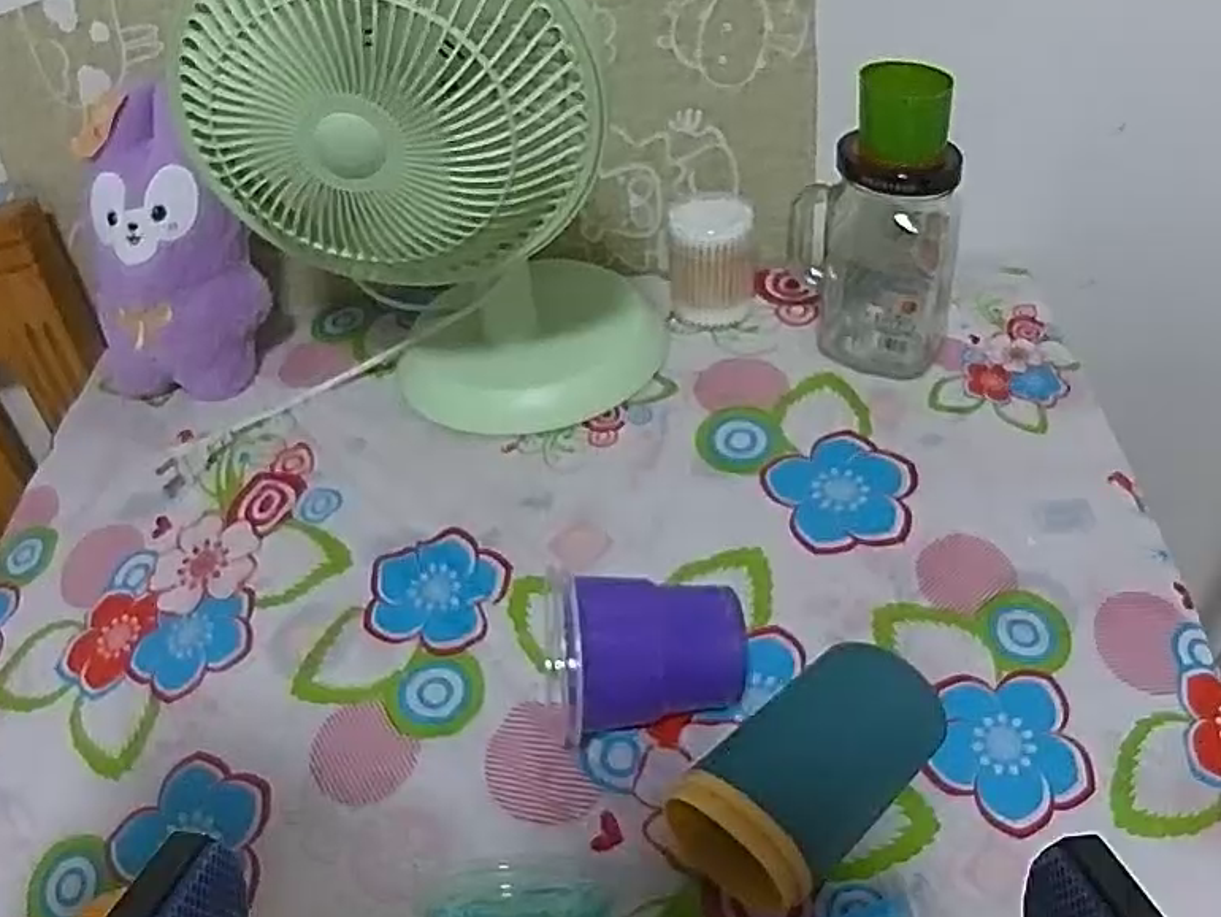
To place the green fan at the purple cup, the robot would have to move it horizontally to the right in the image.
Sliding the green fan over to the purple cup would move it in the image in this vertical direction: down.
